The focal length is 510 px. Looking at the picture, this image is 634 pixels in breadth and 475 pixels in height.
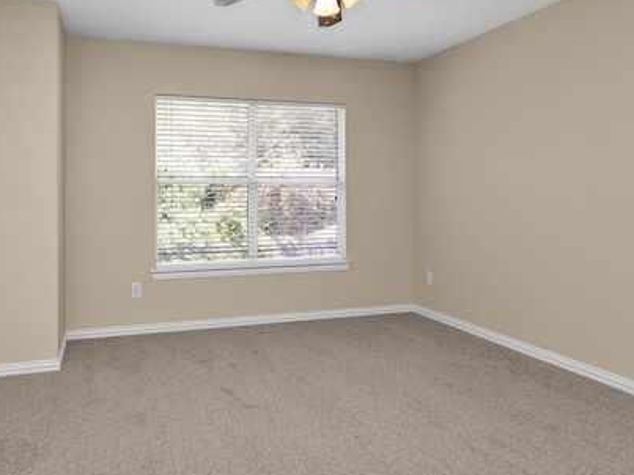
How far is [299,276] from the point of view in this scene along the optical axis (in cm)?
472

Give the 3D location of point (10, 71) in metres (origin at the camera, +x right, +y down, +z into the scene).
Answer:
(-1.98, -1.07, 3.01)

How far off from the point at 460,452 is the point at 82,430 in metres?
1.80

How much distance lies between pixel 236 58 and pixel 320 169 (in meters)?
1.27

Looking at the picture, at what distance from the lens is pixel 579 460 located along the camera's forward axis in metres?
2.40

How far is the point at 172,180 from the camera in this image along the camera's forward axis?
420cm

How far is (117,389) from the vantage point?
2.97 metres

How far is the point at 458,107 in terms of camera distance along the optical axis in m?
4.56

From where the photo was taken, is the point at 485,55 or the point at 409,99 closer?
the point at 485,55

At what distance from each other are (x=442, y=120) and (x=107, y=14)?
3001mm

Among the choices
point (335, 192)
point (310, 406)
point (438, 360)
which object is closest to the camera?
point (310, 406)

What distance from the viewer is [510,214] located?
13.4ft

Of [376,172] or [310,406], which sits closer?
[310,406]

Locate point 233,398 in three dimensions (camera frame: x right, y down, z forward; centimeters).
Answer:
(-49, 92, 290)

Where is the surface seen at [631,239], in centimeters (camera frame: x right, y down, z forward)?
(182, 1, 320)

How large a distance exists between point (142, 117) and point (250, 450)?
113 inches

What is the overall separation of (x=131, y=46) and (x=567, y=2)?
321 centimetres

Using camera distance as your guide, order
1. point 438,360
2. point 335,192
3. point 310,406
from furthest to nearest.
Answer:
1. point 335,192
2. point 438,360
3. point 310,406

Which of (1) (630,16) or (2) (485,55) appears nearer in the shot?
(1) (630,16)

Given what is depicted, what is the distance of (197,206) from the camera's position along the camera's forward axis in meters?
4.33

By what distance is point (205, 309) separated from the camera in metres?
4.36

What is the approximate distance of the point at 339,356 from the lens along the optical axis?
147 inches

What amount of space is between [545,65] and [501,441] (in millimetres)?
2546
